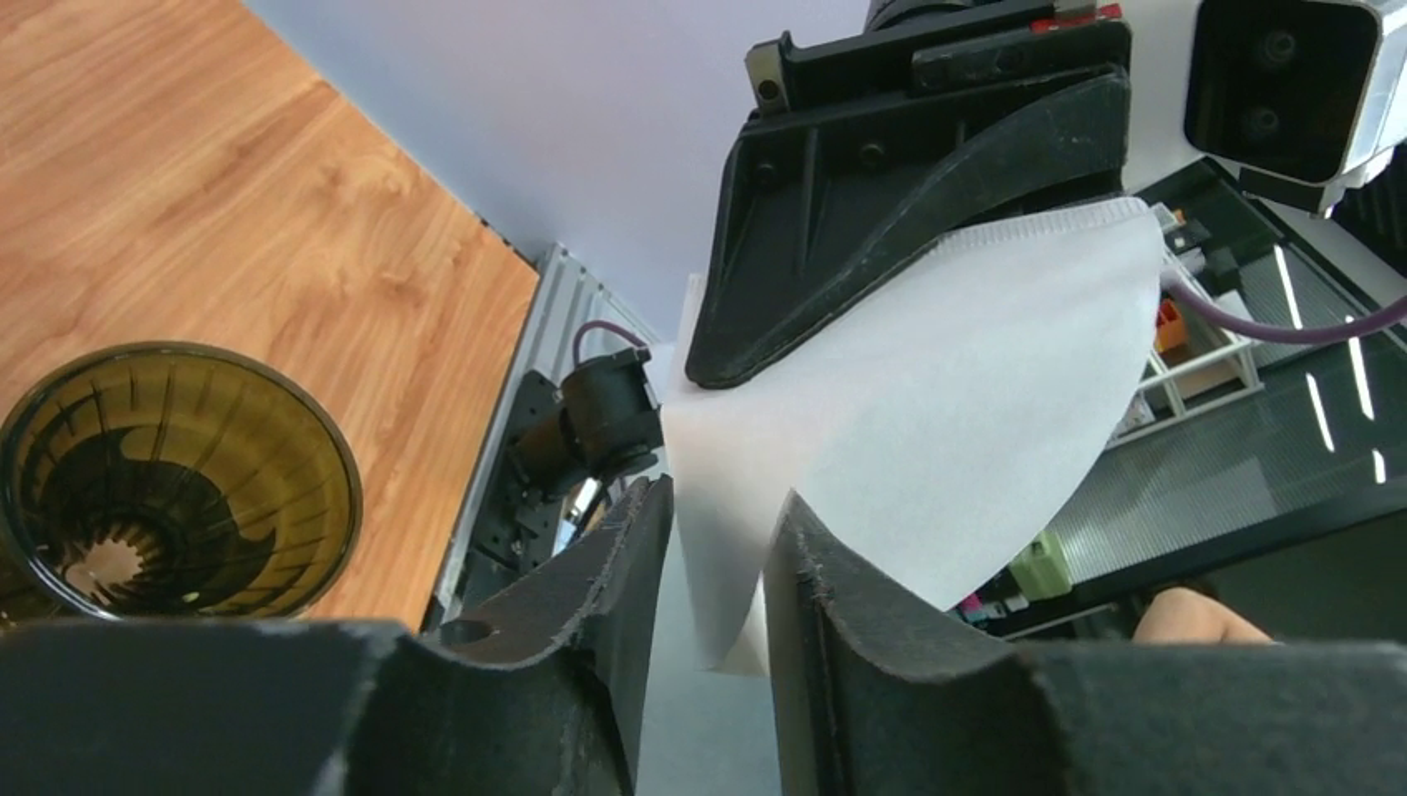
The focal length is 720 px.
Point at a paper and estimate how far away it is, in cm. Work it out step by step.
Pixel: (929, 418)
Edge pixels: (675, 486), (1128, 400)
Apparent size = √((1128 - 675)² + (486 - 400)²) = 461 px
True size ≈ 9.7 cm
Distance = focal length · true size / apparent size = 720 · 9.7 / 461 = 15.1 cm
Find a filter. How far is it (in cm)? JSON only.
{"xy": [183, 485], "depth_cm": 28.0}
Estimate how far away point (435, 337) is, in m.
0.601
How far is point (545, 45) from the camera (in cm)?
67.9
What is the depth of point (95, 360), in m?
0.223
